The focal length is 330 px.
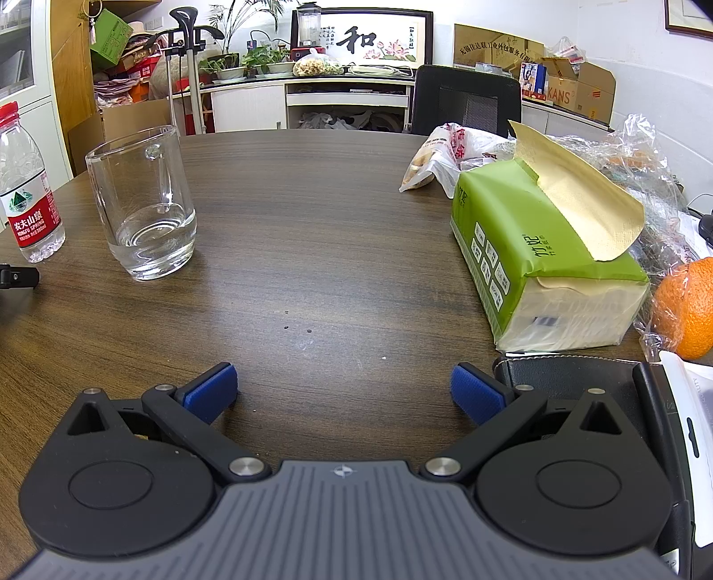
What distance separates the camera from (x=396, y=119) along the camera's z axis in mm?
1503

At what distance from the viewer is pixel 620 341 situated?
6.03 inches

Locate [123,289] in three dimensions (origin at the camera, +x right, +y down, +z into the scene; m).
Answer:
(-0.162, -0.002, 0.203)

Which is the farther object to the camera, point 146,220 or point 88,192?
point 88,192

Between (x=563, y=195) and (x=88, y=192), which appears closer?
(x=563, y=195)

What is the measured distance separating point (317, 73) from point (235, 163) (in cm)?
119.2

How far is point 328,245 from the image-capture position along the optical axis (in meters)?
0.24

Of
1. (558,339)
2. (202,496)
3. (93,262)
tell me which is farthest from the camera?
(93,262)

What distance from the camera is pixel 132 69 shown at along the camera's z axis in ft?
4.71

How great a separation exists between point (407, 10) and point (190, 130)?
142.2 centimetres

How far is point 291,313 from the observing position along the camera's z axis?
0.19 m

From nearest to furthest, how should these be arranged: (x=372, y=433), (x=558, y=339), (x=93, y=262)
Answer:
(x=372, y=433), (x=558, y=339), (x=93, y=262)

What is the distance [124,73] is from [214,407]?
2405 mm

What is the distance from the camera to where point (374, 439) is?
130mm

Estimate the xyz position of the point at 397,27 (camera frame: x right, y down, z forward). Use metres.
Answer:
(0.300, -1.533, 1.460)

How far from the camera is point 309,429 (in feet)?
0.44

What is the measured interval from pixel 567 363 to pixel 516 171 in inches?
5.40

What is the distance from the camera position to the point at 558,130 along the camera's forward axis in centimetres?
121.3

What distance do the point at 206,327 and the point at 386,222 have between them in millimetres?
165

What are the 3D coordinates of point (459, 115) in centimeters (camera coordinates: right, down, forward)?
(44.9, -69.5, 112.8)

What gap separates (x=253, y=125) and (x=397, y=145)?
1265 millimetres

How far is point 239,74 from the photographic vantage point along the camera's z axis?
140.3 centimetres

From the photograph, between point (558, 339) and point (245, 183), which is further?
point (245, 183)
